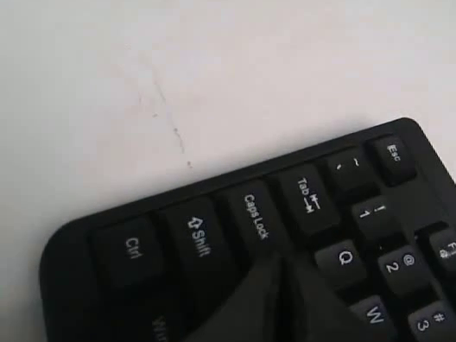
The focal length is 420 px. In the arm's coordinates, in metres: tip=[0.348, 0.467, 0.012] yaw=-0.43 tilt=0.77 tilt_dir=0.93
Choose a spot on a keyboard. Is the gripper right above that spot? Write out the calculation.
Keyboard: pixel (136, 273)
Going straight down, the gripper lands at: (263, 313)
Gap right in the picture ≈ -0.041 m
Gap up in the picture ≈ 0.008 m
Picture right, in the arm's axes = (cos(yaw), sin(yaw)) = (cos(-0.43), sin(-0.43)) = (0.909, -0.417)
Picture up, in the arm's axes = (-sin(yaw), cos(yaw)) = (0.417, 0.909)
Move = gap right × picture right + gap up × picture up = -0.041 × (0.909, -0.417) + 0.008 × (0.417, 0.909) = (-0.034, 0.024) m
Target = tip + move = (0.348, 0.467) + (-0.034, 0.024) = (0.314, 0.491) m
Distance to move = √((-0.034)² + 0.024²) = 0.042 m
Lined up (within 0.02 m)? 0.042 ≥ 0.02, so no
